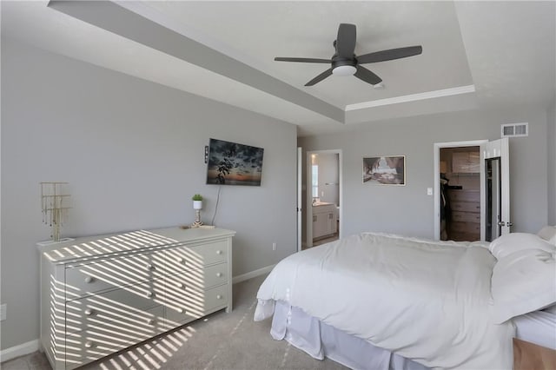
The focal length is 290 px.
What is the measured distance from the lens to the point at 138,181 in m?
2.94

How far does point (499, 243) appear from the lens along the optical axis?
247 centimetres

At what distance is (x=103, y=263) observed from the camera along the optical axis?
2164mm

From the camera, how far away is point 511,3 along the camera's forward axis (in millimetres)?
1648

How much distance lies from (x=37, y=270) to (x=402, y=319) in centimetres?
277

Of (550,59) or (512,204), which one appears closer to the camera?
(550,59)

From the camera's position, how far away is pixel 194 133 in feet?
11.3

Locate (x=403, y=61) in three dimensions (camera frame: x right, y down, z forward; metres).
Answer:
(1.32, -1.31, 3.02)

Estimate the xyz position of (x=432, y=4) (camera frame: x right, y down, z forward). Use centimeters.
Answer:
(111, -129, 205)

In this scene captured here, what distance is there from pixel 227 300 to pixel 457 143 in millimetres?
4093

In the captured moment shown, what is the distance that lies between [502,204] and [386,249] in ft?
6.57

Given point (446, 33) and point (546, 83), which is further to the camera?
point (546, 83)

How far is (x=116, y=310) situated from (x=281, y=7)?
263 centimetres

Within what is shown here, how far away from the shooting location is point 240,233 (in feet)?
13.4

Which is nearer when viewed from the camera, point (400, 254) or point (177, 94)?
point (400, 254)

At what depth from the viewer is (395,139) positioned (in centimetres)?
507

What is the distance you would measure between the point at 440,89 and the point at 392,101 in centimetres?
65

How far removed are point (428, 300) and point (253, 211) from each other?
2851mm

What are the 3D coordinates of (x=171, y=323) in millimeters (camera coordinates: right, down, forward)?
(-952, 1240, 2559)

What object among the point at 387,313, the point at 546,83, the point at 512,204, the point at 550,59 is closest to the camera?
the point at 387,313

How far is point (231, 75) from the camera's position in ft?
9.52

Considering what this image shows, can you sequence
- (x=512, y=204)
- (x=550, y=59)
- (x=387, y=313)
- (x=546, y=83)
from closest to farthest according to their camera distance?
(x=387, y=313), (x=550, y=59), (x=546, y=83), (x=512, y=204)

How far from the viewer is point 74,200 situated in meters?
2.50
